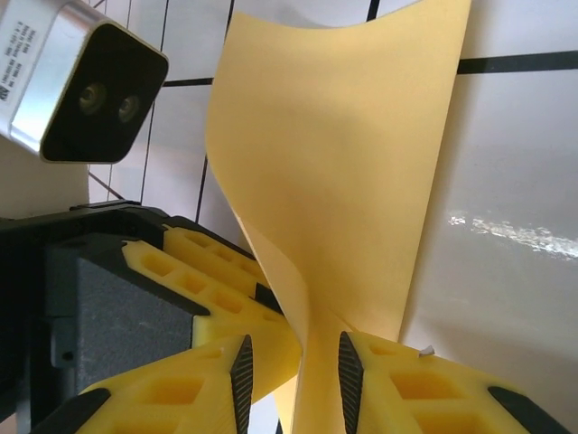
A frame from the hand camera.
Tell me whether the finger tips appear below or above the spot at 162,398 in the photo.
In the photo, the finger tips are above the spot at 162,398.

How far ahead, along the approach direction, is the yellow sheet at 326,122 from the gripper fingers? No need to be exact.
Only counting the approach direction, the yellow sheet at 326,122 is forward of the fingertip plane by 7 cm.

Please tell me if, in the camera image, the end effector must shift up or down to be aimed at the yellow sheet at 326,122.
Seen from the hand camera, aiming at the yellow sheet at 326,122 calls for a shift up.

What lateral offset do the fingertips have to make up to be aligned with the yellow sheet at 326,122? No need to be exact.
The side offset from the fingertips to the yellow sheet at 326,122 works out to 1 cm to the right.

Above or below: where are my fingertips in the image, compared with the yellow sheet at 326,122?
The fingertips appear below the yellow sheet at 326,122 in the image.

